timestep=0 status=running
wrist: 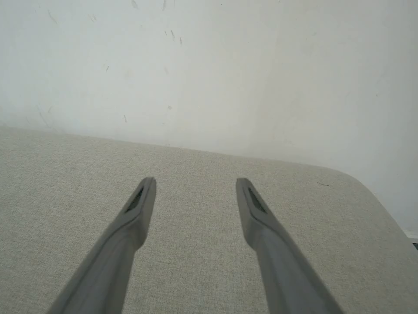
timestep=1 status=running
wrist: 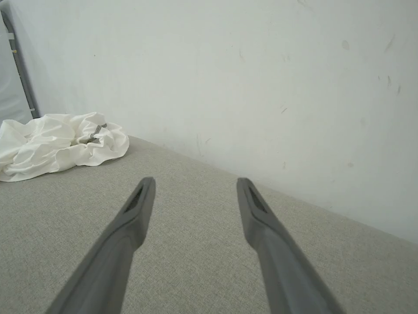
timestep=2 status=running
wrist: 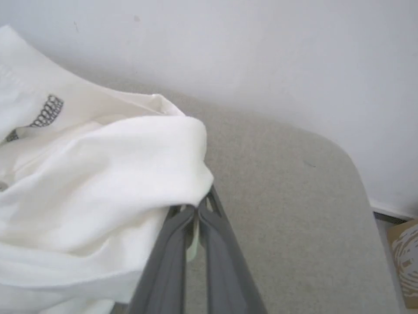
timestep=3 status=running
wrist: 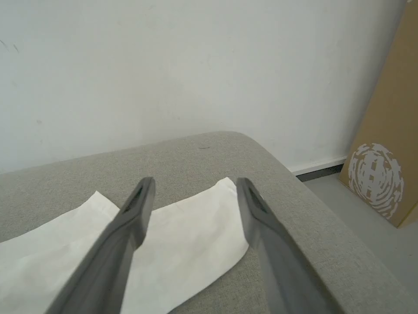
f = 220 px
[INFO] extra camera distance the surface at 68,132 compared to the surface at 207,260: 27.0 cm
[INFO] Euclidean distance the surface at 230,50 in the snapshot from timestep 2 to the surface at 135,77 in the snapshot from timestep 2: 21.9 cm
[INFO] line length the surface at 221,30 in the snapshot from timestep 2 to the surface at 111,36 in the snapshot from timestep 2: 21.7 cm
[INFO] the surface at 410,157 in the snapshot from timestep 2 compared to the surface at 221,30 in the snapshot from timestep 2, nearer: The surface at 221,30 in the snapshot from timestep 2
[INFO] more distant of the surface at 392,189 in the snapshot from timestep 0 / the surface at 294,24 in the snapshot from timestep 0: The surface at 392,189 in the snapshot from timestep 0
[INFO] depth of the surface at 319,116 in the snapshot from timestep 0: 51.5 cm
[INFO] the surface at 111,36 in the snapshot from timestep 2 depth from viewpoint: 40.3 cm
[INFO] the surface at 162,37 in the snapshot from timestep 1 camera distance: 59.6 cm
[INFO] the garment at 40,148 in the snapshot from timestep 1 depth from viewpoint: 38.6 cm
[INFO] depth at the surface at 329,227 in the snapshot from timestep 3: 27.0 cm
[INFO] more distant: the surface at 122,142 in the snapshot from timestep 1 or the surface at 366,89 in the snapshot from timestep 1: The surface at 122,142 in the snapshot from timestep 1
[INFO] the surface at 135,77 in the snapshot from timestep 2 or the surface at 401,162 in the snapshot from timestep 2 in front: The surface at 135,77 in the snapshot from timestep 2
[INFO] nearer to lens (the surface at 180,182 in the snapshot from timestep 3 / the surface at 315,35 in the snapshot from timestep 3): The surface at 180,182 in the snapshot from timestep 3
